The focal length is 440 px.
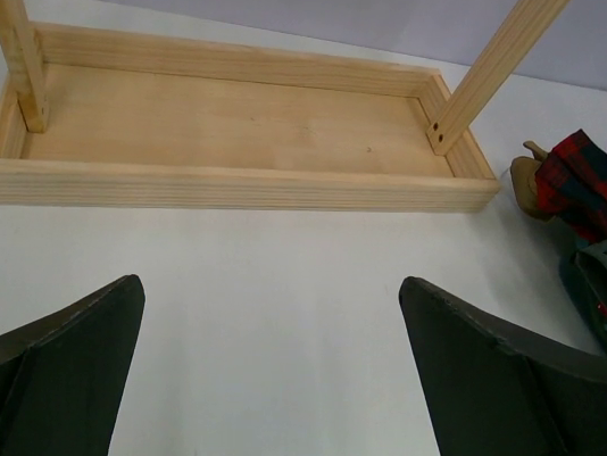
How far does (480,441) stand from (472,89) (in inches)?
21.70

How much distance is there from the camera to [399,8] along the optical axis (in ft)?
2.368

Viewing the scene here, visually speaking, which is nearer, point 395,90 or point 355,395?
point 355,395

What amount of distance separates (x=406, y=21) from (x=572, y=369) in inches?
30.28

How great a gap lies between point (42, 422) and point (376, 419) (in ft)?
1.207

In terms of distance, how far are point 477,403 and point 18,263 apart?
42.4cm

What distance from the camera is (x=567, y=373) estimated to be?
0.073 metres

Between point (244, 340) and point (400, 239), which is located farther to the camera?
point (400, 239)

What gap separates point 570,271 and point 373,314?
0.288 m

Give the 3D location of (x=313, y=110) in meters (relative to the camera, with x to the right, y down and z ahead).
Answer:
(0.013, -0.165, 0.627)

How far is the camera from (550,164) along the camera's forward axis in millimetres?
490

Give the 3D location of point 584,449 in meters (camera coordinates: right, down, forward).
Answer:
(0.041, 0.033, 0.066)

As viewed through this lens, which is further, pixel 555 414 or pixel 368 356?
pixel 368 356

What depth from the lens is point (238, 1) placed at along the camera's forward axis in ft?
2.230

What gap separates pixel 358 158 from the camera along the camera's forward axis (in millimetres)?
595

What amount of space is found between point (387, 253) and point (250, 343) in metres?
0.199

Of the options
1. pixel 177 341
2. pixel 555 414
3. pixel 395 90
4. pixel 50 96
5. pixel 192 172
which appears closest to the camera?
pixel 555 414

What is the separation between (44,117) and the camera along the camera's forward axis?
478 mm

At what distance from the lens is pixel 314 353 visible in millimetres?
425

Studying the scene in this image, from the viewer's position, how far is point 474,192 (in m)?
0.561

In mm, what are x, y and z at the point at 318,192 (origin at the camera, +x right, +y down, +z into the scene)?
(17, -40, 503)

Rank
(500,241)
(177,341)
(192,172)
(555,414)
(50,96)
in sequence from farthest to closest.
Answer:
(500,241) → (50,96) → (192,172) → (177,341) → (555,414)

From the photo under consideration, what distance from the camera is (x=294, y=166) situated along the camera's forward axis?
1.822 ft
